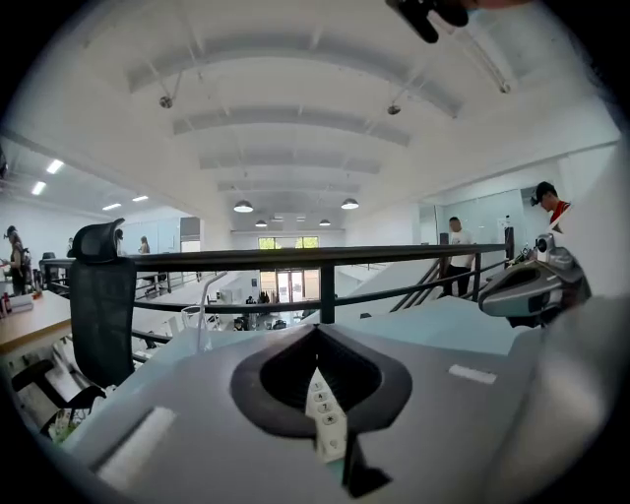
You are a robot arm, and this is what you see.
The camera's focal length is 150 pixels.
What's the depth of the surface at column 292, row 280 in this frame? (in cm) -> around 798.0cm
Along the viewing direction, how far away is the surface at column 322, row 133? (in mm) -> around 3006mm
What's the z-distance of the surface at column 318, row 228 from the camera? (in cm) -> around 655.1cm
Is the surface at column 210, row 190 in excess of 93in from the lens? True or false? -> true
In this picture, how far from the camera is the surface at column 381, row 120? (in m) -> around 2.487m
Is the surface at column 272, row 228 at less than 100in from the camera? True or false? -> false
